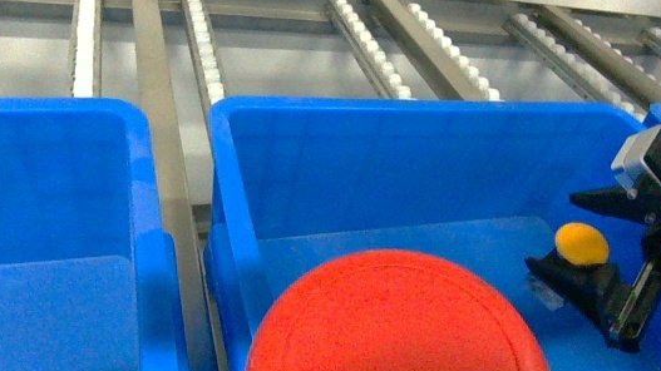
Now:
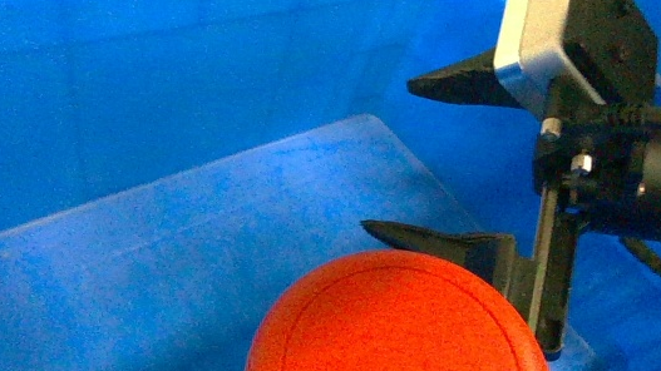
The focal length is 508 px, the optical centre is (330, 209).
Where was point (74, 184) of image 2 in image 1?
[339, 219]
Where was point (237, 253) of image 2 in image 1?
hidden
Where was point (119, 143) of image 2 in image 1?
[373, 198]
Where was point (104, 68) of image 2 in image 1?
[386, 152]
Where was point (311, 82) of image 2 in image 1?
[500, 183]
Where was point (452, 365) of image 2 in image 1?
moved
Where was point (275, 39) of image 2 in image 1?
[484, 150]
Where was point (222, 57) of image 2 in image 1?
[449, 156]
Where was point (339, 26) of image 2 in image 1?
[528, 148]
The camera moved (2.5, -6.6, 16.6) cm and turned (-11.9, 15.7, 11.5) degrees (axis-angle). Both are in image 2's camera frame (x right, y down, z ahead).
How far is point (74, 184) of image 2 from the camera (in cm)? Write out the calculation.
Match in image 1: (339, 219)
Lens distortion: small
Without the rotation = (339, 219) rotated by (11.9, -15.7, -11.5) degrees = (187, 123)
Shift in x = 187 - 74 = 113 px
Pixels from centre = 187 - 330 = -143 px
Depth = (focal length * move right - pixels from centre * move ahead) / shift = (508 * 2.5 - (-143) * 16.6) / 113 = (1270 - (-2373.8)) / 113 = 3643.8 / 113 = 32.2 cm
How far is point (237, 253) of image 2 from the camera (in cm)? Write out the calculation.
Match in image 1: hidden, so can't triangulate
Depth by eye ≈ 35.8 cm
